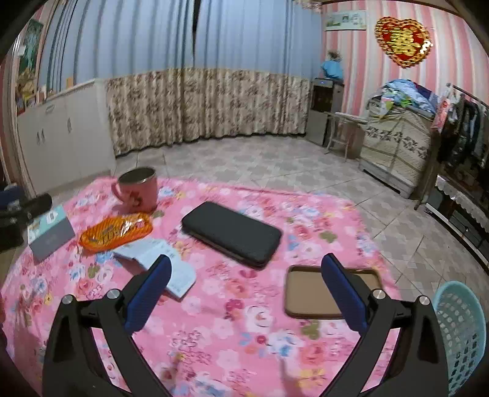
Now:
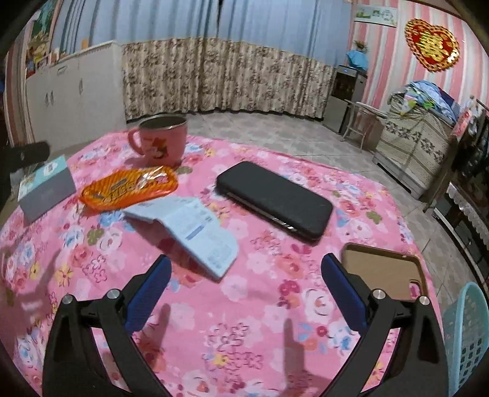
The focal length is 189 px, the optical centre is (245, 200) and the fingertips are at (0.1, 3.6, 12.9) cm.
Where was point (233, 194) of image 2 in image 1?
[194, 233]
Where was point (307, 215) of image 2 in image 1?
[254, 245]
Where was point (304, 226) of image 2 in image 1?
[251, 254]
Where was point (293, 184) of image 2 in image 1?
[246, 218]
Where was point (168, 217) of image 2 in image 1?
[141, 256]
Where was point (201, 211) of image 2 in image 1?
[166, 250]
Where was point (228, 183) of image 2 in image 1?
[190, 223]
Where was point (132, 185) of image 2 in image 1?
[117, 230]
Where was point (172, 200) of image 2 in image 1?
[147, 241]
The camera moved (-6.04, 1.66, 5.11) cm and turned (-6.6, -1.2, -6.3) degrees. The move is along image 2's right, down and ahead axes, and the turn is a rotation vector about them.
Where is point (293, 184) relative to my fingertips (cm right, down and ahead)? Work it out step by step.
In image 1: (246, 218)
Lens distortion: small
With the camera's turn undone = (246, 218) rotated by (6.6, 1.2, 6.3) degrees = (249, 196)
Parallax in x = 249 - 293 = -44 px
Pixels from centre = 249 - 245 = 4 px
Depth = (focal length * move right - pixels from centre * move ahead) / parallax = (189 * (-6.04) - 4 * 5.11) / (-44) = (-1141.56 - 20.44) / (-44) = -1162 / (-44) = 26.4 cm
Right of the camera ≈ 6.9 cm
Down from the camera ≈ -2.2 cm
From the fingertips = (right, down, depth) - fingertips = (6.9, -2.2, 26.4) - (0.1, 3.6, 12.9) = (6.8, -5.8, 13.5) cm
Between the fingers? no
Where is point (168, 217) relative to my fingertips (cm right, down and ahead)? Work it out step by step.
In image 1: (141, 256)
Lens distortion: too large to triangulate
Depth ≈ 15.9 cm
Right of the camera ≈ -6.9 cm
Down from the camera ≈ 1.5 cm
From the fingertips = (right, down, depth) - fingertips = (-6.9, 1.5, 15.9) - (0.1, 3.6, 12.9) = (-7.0, -2.1, 3.0) cm
Between the fingers? no
